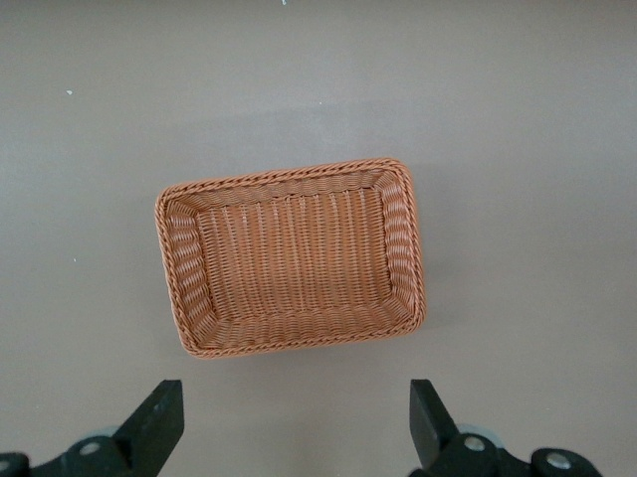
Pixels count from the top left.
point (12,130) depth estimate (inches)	22
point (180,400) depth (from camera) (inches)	6
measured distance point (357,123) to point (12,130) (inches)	19
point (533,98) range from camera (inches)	21
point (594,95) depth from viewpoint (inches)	21
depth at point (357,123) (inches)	22
